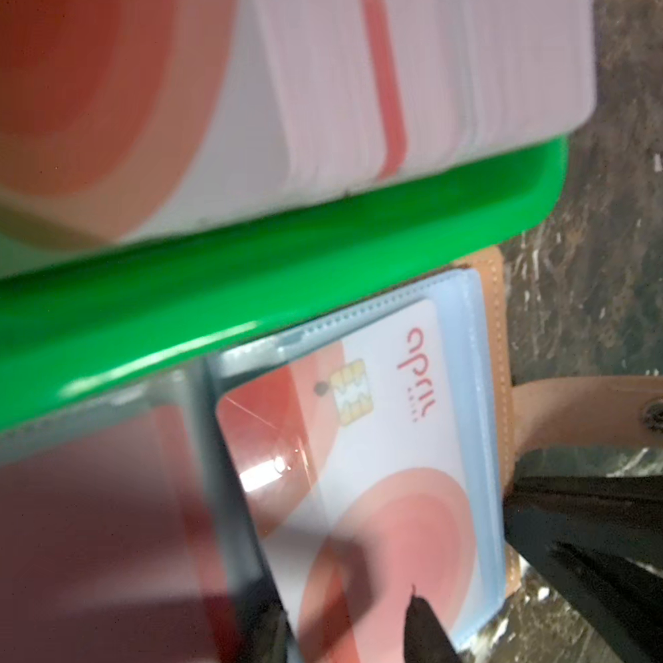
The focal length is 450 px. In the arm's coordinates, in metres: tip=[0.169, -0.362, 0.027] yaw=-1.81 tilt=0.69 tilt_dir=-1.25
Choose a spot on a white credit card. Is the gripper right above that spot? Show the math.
White credit card: at (378, 509)
Where the gripper would land: (332, 614)
Gap right in the image ≈ 0.012 m
Gap up in the image ≈ 0.020 m
Image right, in the arm's axes = (cos(yaw), sin(yaw)) = (cos(-1.81), sin(-1.81)) = (-0.237, -0.972)
Image up, in the arm's axes = (-sin(yaw), cos(yaw)) = (0.972, -0.237)
Move = gap right * image right + gap up * image up = 0.012 * (-0.237, -0.972) + 0.020 * (0.972, -0.237) = (0.017, -0.016) m
New position = tip + move = (0.169, -0.362) + (0.017, -0.016) = (0.186, -0.378) m
Length of the move = sqrt(0.017^2 + (-0.016)^2) = 0.023 m
Lined up (within 0.02 m)? 0.023 >= 0.02, so no
